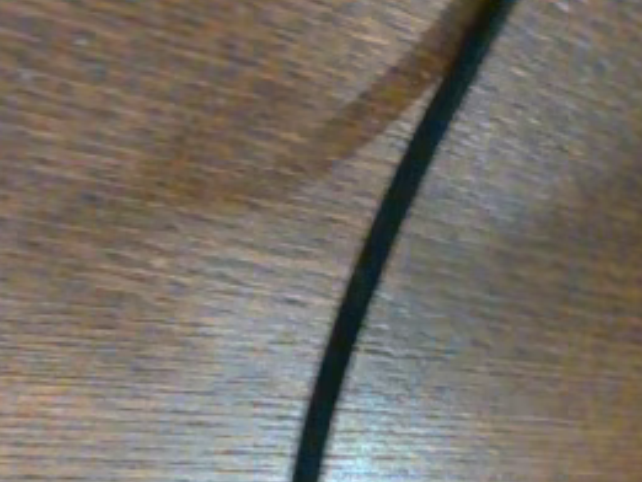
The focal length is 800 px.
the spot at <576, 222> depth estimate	10.5 centimetres.
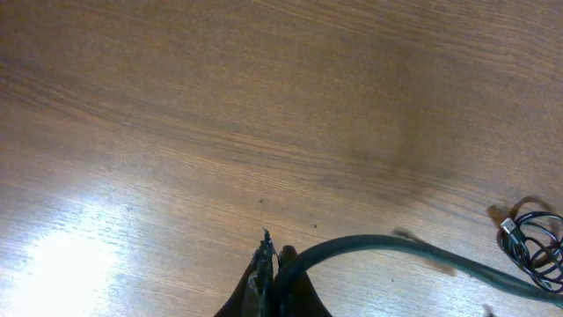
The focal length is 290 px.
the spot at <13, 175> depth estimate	34.3 centimetres.
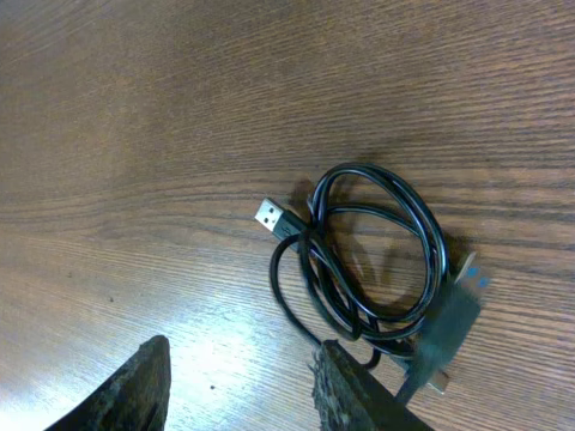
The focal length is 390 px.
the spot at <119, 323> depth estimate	29.5 centimetres.
